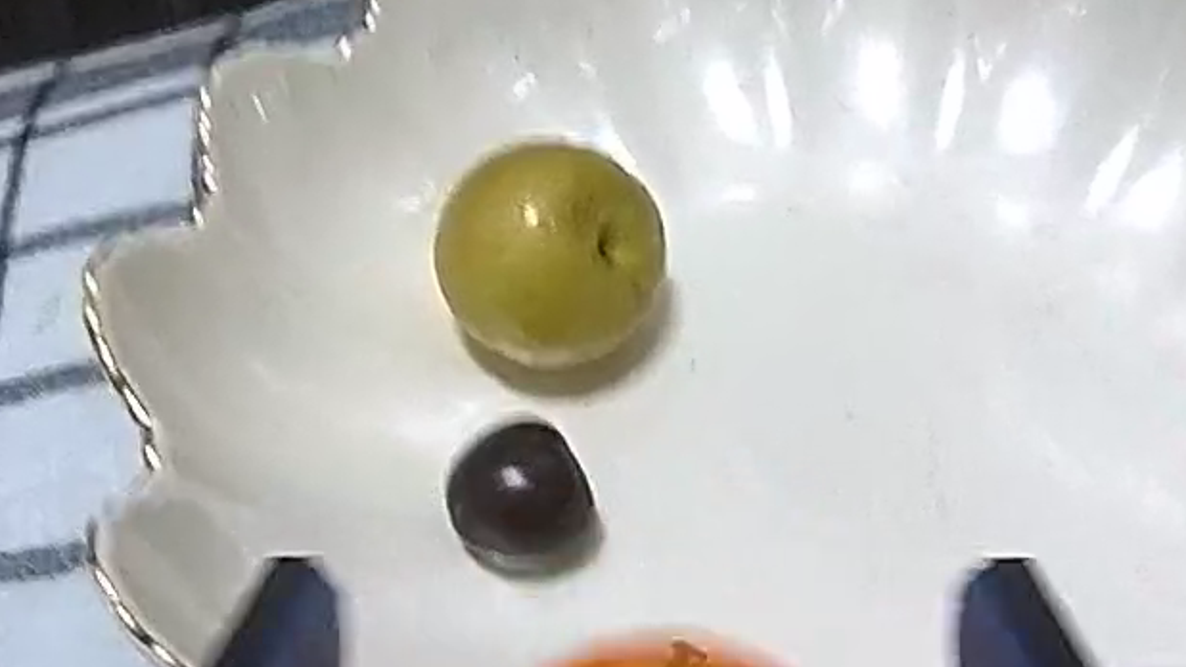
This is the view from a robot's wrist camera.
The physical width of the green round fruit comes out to 47 mm.
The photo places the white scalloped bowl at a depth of 281 mm.
